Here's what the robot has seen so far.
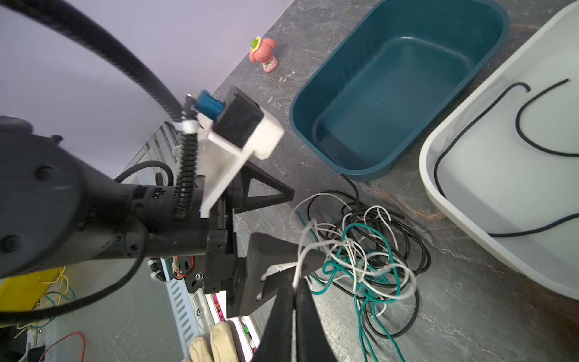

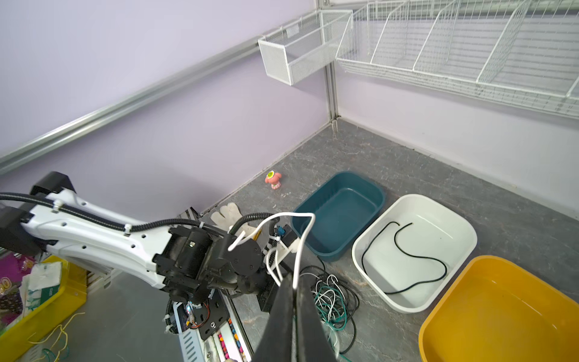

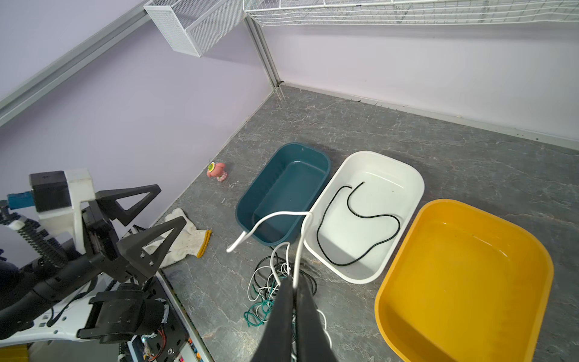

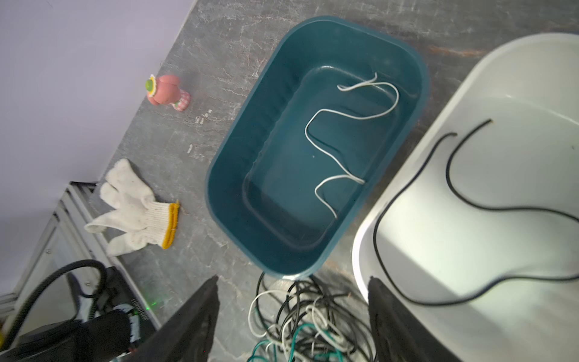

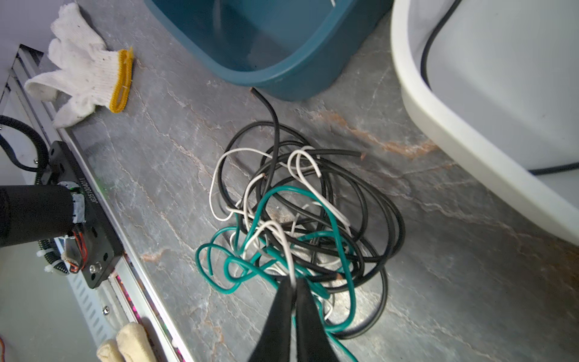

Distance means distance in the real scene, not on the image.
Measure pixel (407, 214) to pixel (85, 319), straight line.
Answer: They're about 40.3 centimetres apart.
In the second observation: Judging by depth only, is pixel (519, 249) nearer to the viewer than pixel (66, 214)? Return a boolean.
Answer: false
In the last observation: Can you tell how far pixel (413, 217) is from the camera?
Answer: The camera is 13.4 centimetres from pixel (413, 217).
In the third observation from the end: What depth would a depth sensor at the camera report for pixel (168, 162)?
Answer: That's 66.9 centimetres.
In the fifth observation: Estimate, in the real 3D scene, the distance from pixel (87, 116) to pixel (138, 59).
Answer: Around 11.9 centimetres, point to point.
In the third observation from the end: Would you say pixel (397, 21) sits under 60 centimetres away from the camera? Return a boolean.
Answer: true
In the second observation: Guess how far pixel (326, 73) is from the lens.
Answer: Estimated at 85.0 centimetres.
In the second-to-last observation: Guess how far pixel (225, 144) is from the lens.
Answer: 24.0 centimetres.
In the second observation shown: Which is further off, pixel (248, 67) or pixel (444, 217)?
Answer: Pixel (248, 67) lies farther out.
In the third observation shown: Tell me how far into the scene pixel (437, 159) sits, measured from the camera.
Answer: Roughly 46.2 centimetres from the viewpoint.
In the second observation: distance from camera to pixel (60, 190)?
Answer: 29.8 centimetres.
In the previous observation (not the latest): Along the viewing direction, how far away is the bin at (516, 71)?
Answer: Estimated at 17.6 centimetres.
